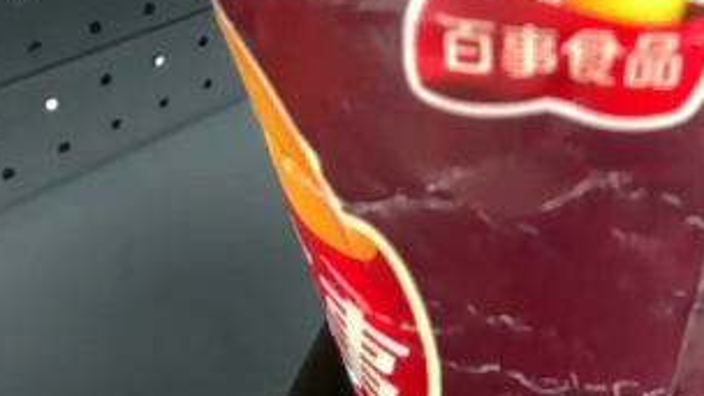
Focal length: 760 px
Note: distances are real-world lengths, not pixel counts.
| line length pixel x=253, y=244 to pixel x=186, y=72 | 10 cm |
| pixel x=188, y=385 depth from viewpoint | 30 cm |
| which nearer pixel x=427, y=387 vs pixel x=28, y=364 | Pixel x=427, y=387 |
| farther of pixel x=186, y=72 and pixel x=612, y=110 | Pixel x=186, y=72 |
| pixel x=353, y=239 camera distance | 5 cm |
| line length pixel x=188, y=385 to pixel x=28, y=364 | 6 cm |
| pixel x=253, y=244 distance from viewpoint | 35 cm |
